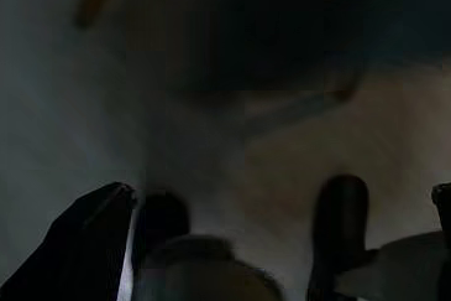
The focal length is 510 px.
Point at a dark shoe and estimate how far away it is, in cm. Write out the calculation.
Location: (341, 205)
Edge pixels: (313, 245), (365, 250)
Size in pixels = sqrt((365 - 313)^2 + (250 - 245)^2) = 52 px
Actual size: about 6.3 cm
Depth = focal length * actual size / size in pixels = 510 * 6.3 / 52 = 61.8 cm
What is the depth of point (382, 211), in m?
0.646
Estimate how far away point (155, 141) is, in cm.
59.3
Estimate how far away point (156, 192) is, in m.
0.594
